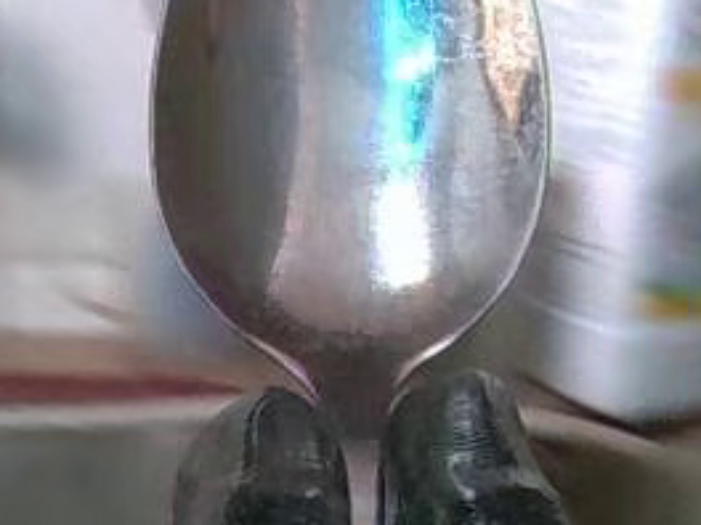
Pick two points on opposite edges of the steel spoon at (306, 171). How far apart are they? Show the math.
Physical size ~ 4.2 cm
Edges: (155, 171), (543, 171)
Size in pixels = 543 - 155 = 388 px
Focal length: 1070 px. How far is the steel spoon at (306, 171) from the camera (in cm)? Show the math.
Depth = focal length * physical size / size in pixels = 1070 * 4.2 / 388 = 11.6 cm
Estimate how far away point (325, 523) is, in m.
0.07
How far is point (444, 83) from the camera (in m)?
0.12
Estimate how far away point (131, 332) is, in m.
0.48
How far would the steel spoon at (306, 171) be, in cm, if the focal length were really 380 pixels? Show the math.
Depth = focal length * physical size / size in pixels = 380 * 4.2 / 388 = 4.1 cm
